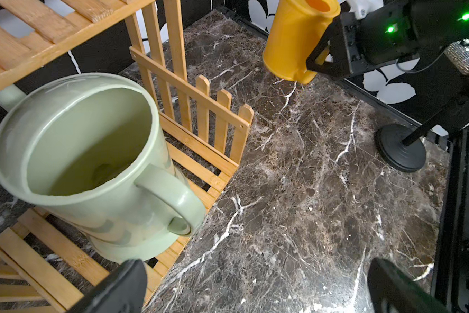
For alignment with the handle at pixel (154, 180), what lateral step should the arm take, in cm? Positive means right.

-8

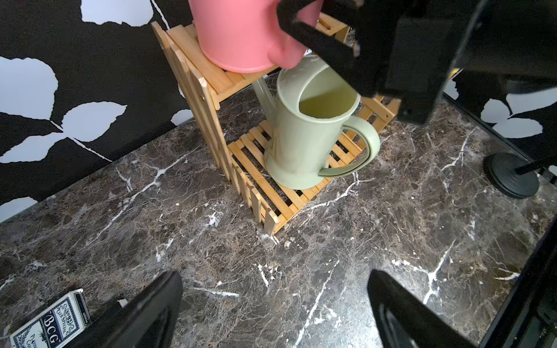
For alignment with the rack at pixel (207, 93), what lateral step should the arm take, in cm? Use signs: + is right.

-6

